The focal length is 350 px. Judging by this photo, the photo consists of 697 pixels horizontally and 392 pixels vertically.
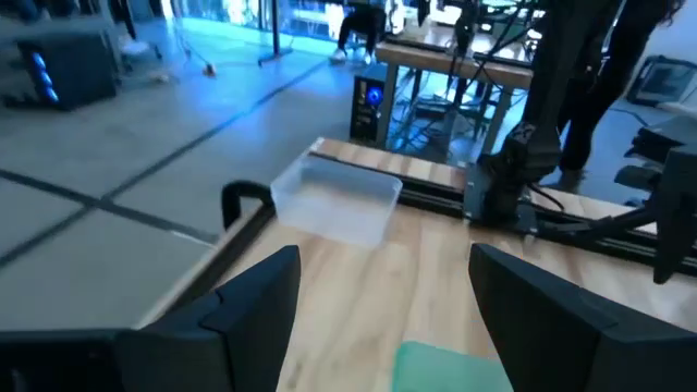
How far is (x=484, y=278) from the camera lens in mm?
96

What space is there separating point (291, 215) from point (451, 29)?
1954 millimetres

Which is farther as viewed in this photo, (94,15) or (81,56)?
(94,15)

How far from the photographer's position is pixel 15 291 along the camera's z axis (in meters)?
1.405

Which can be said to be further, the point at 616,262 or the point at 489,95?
the point at 489,95

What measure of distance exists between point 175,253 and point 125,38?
11.843 feet

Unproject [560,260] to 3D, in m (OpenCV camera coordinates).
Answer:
(0.334, 0.098, 0.562)

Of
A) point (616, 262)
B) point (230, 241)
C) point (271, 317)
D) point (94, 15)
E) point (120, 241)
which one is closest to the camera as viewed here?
point (271, 317)

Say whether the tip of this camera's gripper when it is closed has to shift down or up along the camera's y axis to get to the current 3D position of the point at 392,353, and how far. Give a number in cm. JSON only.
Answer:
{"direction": "down", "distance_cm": 15.7}

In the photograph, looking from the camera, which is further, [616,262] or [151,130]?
[151,130]

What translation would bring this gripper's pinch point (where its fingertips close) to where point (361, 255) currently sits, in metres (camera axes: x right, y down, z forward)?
(0.003, 0.064, 0.422)

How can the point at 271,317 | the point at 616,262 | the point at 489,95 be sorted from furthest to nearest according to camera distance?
the point at 489,95 > the point at 616,262 > the point at 271,317

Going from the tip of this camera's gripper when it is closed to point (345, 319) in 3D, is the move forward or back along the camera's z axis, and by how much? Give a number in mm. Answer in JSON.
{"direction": "forward", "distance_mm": 325}

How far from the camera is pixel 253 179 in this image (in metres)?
2.238

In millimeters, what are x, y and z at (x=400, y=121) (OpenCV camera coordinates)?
(404, -657, 2960)

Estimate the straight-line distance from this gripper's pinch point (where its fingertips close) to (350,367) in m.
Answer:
0.321

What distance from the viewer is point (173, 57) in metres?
4.160

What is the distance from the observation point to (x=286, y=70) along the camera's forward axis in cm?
420.3

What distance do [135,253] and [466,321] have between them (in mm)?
1649

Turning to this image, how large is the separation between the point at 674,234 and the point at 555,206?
0.367m

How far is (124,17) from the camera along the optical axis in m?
4.105

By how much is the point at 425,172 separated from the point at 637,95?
198.89 inches

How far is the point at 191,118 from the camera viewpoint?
2906 mm

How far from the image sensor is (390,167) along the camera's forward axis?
759 mm

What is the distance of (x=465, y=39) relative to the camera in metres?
1.694

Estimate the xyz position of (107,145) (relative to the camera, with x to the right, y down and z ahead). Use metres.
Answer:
(-1.701, -0.378, 2.429)

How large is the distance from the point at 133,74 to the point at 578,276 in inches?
166.58
